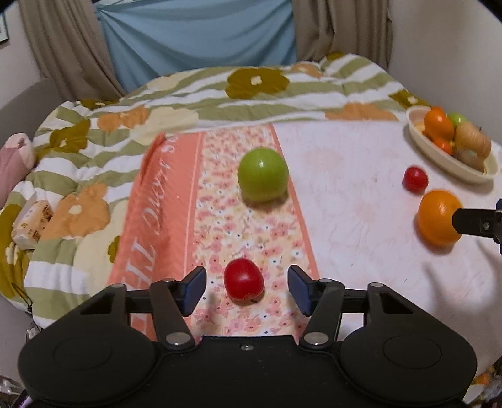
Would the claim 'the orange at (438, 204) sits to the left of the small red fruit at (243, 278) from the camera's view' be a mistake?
yes
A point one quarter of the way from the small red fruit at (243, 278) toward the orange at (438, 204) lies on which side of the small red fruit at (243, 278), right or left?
right
